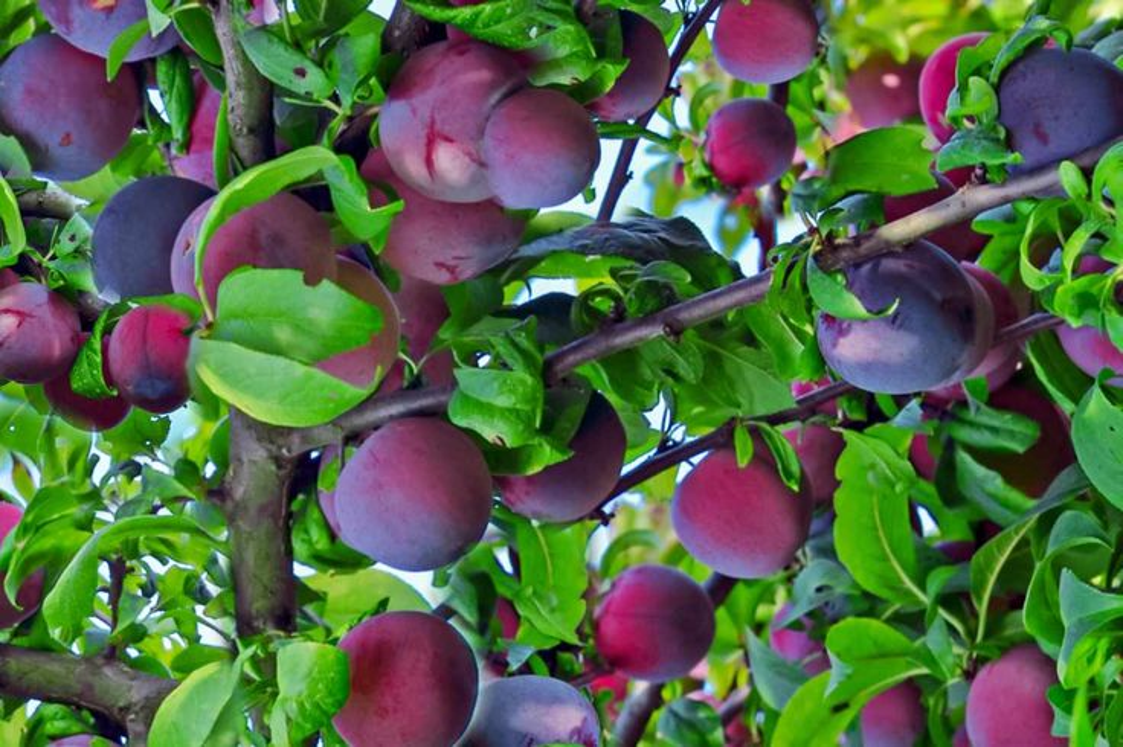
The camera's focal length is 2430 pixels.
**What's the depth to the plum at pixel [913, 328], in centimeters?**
73.9 cm

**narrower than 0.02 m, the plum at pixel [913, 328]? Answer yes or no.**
no

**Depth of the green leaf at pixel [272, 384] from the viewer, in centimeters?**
68.2 cm

